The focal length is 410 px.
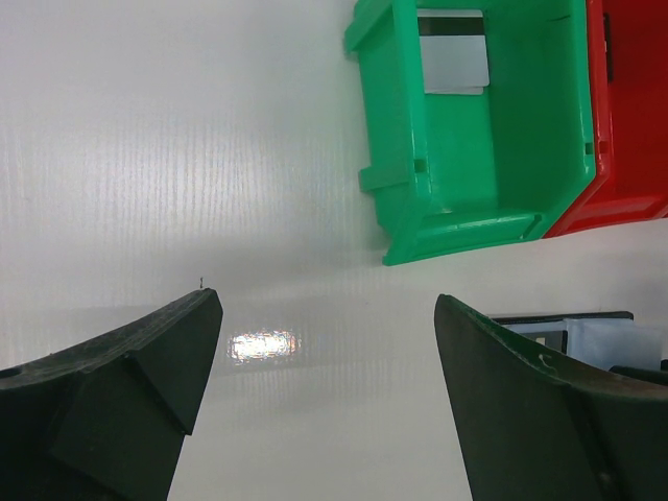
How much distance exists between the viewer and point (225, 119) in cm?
25.0

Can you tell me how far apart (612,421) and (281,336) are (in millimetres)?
232

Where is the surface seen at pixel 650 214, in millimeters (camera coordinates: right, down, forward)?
(241, -31, 312)

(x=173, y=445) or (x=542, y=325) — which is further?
(x=542, y=325)

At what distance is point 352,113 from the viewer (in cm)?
27.3

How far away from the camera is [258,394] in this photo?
26.7 centimetres

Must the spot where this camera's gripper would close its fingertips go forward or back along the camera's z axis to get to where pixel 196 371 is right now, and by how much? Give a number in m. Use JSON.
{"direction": "back", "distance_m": 0.024}

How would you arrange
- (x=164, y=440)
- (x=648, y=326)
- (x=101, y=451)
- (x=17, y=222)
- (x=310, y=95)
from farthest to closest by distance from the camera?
(x=648, y=326) → (x=310, y=95) → (x=17, y=222) → (x=164, y=440) → (x=101, y=451)

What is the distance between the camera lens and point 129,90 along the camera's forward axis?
0.234m

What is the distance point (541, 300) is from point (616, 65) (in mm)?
200

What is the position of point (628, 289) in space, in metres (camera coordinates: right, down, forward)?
(0.258, 0.031, 0.359)

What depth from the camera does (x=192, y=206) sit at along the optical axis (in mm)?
248

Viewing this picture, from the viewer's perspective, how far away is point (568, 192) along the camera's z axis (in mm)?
250

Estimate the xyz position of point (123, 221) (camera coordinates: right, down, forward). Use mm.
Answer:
(-126, -19, 238)

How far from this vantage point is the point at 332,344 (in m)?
0.280

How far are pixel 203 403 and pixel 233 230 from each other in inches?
4.38

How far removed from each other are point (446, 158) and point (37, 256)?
265mm

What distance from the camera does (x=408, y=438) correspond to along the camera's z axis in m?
0.303

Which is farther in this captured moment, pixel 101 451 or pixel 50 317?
pixel 50 317

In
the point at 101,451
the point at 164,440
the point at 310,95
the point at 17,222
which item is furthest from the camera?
the point at 310,95

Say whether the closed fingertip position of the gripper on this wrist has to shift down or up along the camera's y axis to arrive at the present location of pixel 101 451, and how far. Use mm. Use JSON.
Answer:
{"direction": "down", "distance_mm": 21}

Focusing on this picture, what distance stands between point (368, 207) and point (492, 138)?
11.1 cm

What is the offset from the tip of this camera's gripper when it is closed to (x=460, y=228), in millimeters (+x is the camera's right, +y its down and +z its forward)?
(81, -33, 106)

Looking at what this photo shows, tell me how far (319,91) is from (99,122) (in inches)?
5.23

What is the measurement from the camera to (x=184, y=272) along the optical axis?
0.249m

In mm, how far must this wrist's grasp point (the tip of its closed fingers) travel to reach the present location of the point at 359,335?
143

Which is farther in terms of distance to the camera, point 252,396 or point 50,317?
point 252,396
